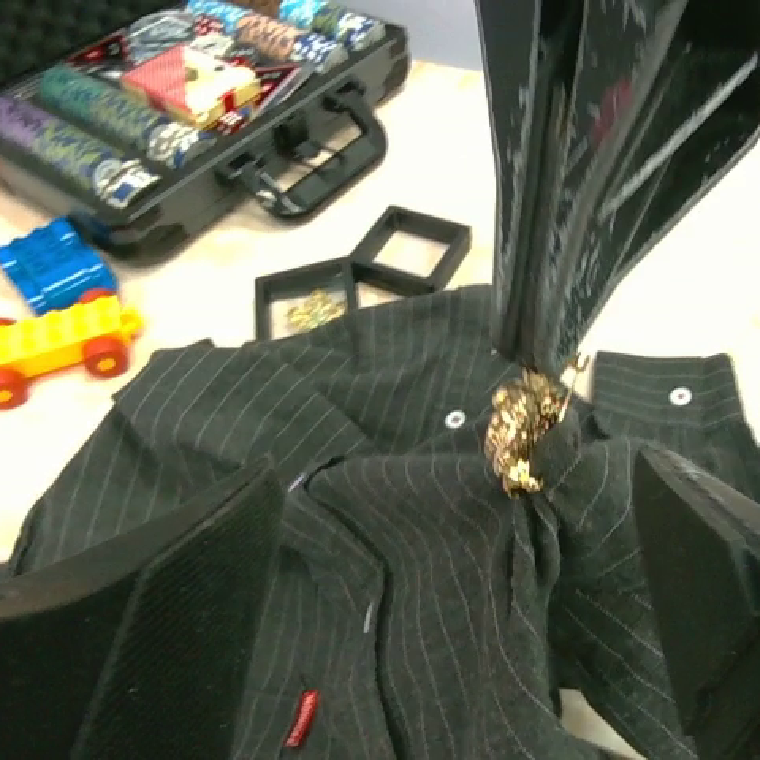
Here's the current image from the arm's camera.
Is the yellow toy car beyond a 20 centimeters straight-line reach from the fingertips of the gripper? Format: JSON
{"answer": true}
Which way does the blue block at (56, 266) need to move, left or right, to be horizontally centred in the photo? Format: JSON
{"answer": "right"}
